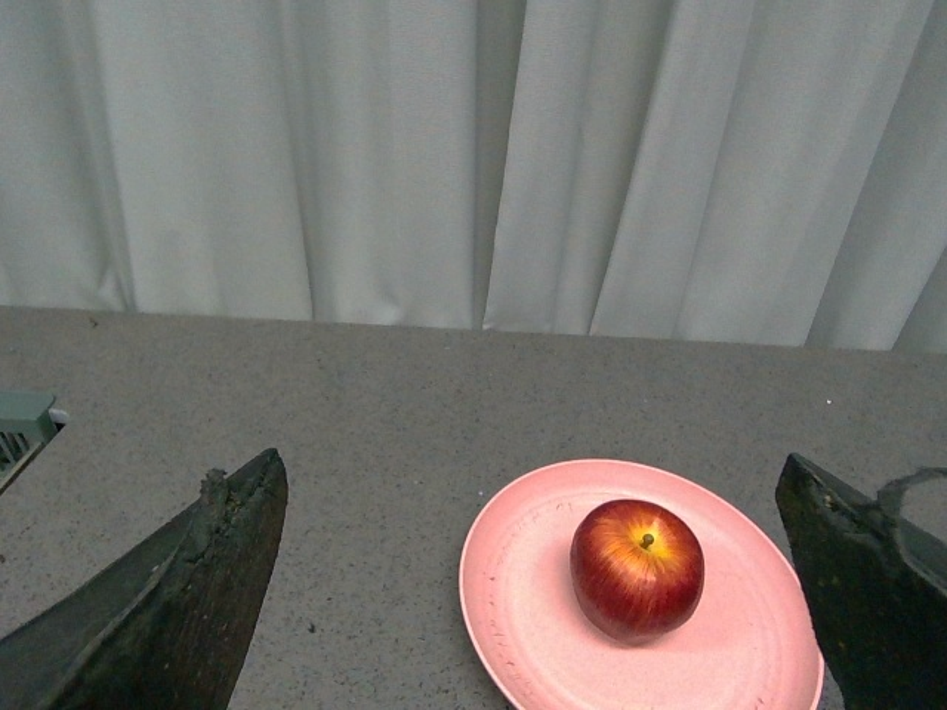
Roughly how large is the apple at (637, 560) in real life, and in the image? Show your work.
Real span ≈ 8.3 cm
Endpoints: (637, 500), (637, 644)
Apparent span = 644 − 500 = 144 px
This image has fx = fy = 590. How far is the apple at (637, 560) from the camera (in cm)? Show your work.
Depth = focal length × real span ÷ apparent span = 590 × 8.3 ÷ 144 = 34.0 cm
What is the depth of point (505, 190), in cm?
59.1
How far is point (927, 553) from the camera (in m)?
0.073
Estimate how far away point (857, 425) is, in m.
0.591
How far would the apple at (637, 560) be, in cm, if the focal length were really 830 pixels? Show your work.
Depth = focal length × real span ÷ apparent span = 830 × 8.3 ÷ 144 = 47.8 cm
